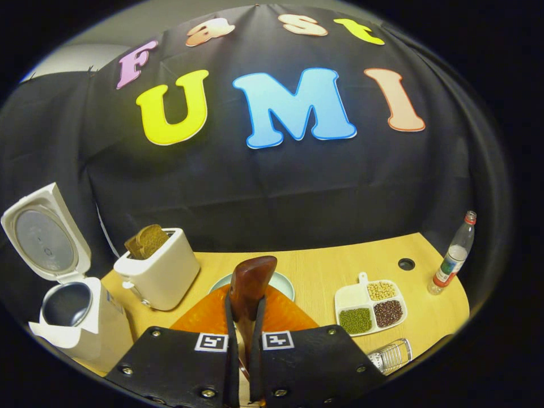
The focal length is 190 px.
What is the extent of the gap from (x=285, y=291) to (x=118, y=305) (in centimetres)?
39.6

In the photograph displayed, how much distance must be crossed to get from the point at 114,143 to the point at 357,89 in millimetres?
968

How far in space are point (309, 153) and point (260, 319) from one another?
508 millimetres

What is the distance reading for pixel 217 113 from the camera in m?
0.492

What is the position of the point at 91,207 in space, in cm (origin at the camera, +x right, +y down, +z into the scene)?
(-84.8, 1.5, 54.1)

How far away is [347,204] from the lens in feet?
1.802

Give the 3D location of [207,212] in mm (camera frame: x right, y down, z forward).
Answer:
(-225, 35, 603)

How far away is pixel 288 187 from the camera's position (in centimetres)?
55.3

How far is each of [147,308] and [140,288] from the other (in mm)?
124

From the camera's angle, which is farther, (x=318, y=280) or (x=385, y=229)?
(x=385, y=229)

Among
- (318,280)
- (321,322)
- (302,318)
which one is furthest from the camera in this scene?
(318,280)

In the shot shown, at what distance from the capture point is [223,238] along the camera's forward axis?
0.632 m

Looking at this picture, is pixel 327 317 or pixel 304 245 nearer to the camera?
pixel 327 317

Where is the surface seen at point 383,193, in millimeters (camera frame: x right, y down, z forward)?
(376, -40, 522)

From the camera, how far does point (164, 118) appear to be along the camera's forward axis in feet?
1.621

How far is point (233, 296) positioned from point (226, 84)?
2.083ft

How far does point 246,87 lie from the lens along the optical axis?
459mm

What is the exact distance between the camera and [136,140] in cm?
51.6

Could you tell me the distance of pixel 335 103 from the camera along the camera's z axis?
0.456m

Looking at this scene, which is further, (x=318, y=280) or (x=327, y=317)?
(x=318, y=280)

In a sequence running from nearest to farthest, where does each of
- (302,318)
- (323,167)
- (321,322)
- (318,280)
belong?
(302,318) → (321,322) → (318,280) → (323,167)

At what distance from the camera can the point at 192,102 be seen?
18.72 inches

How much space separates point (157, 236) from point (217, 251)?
322 mm
